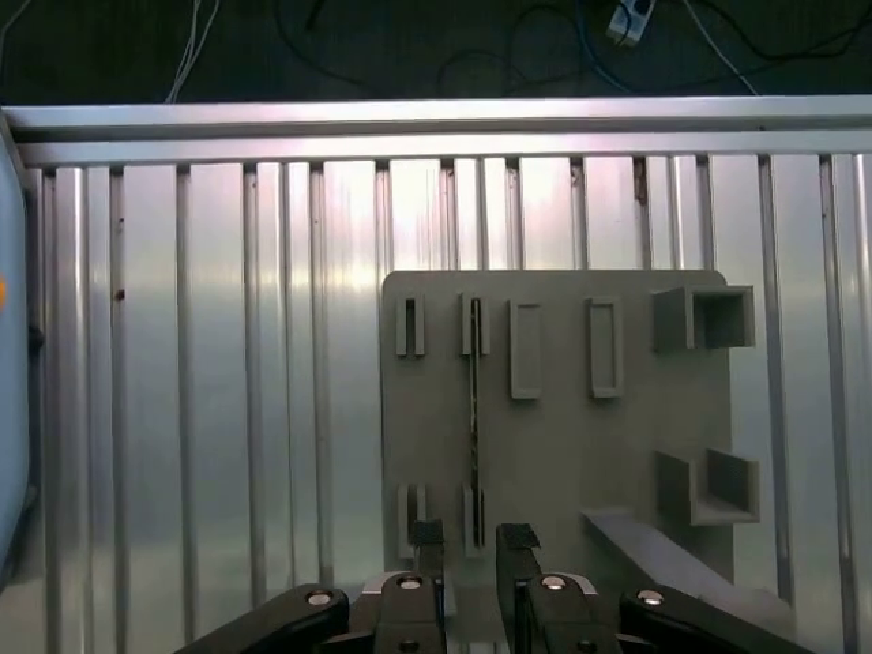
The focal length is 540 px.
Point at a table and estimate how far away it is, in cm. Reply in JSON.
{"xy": [206, 383], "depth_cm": 31.8}
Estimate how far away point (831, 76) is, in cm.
124.4
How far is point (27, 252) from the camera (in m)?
0.314
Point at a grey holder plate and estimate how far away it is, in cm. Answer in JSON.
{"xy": [559, 436], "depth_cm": 31.6}
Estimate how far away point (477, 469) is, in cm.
30.9
